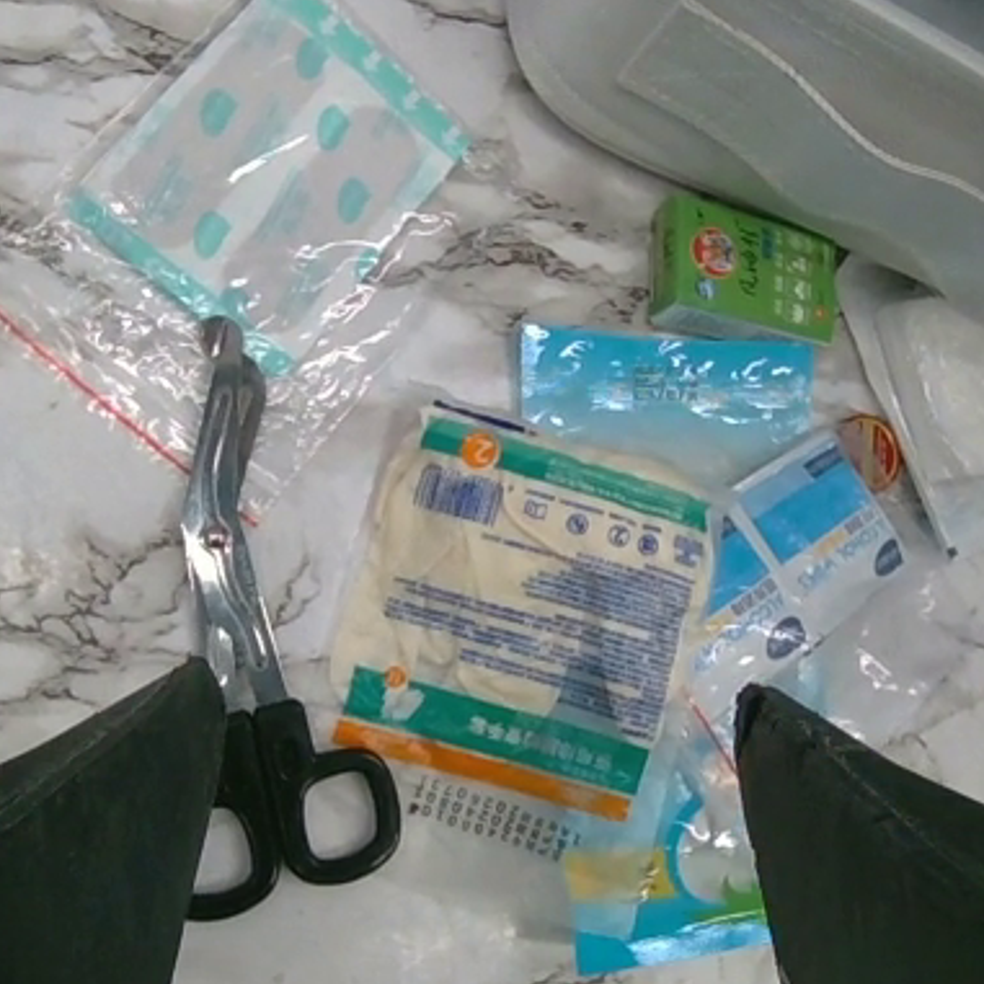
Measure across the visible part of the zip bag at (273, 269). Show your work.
True size: about 8.8 cm
Opposite edges: (121, 117), (375, 371)
Apparent size = sqrt((375 - 121)^2 + (371 - 117)^2) = 359 px
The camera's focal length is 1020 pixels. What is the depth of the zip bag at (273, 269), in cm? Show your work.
Distance = focal length * true size / apparent size = 1020 * 8.8 / 359 = 25.0 cm
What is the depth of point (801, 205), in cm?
28.0
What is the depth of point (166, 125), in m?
0.251
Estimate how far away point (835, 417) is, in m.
0.325
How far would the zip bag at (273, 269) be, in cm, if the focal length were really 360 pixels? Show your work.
Distance = focal length * true size / apparent size = 360 * 8.8 / 359 = 8.8 cm
